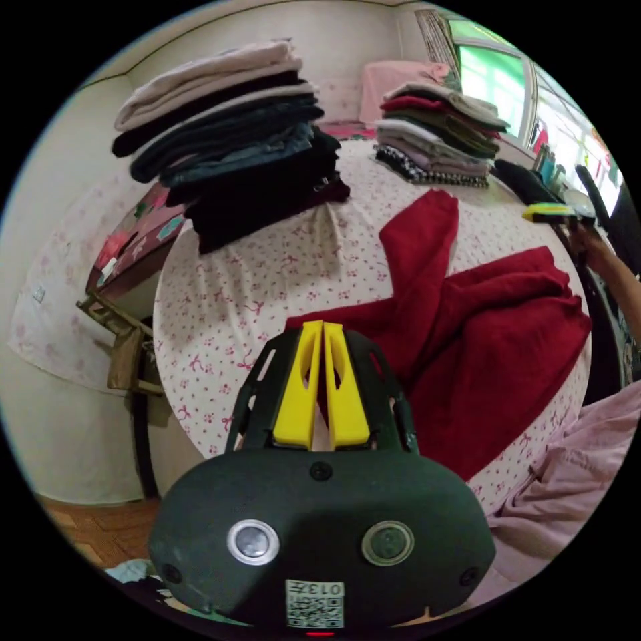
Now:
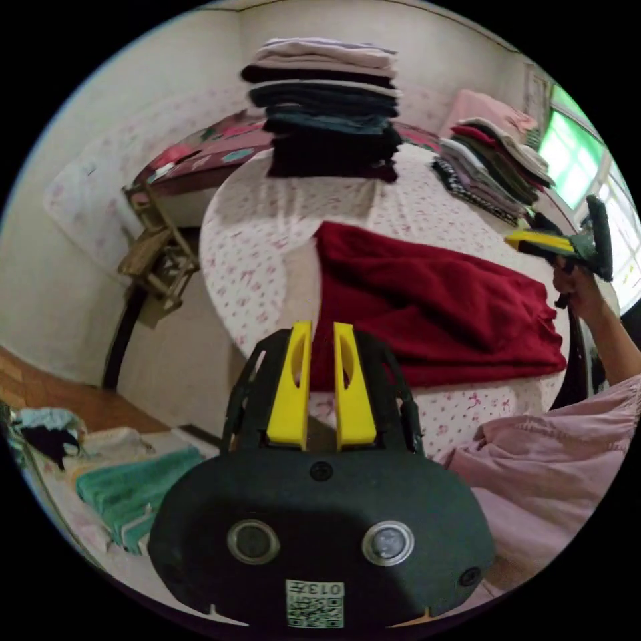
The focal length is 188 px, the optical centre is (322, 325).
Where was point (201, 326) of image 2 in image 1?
hidden
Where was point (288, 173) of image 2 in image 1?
[221, 242]
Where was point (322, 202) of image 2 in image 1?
[276, 269]
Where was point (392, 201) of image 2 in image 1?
[358, 227]
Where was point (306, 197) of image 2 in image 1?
[254, 270]
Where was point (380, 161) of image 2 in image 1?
[322, 180]
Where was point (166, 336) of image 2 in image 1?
[181, 430]
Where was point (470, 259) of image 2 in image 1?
[479, 272]
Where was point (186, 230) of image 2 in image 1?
hidden
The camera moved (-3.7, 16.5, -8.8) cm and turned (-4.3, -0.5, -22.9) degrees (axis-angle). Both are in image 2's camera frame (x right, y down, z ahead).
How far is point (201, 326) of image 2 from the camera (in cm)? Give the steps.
Match in image 1: hidden, so can't triangulate
Depth by eye ≈ 130.1 cm
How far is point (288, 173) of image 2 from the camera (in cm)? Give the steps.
Match in image 1: (221, 242)
Lens distortion: too large to triangulate
Depth by eye ≈ 49.1 cm
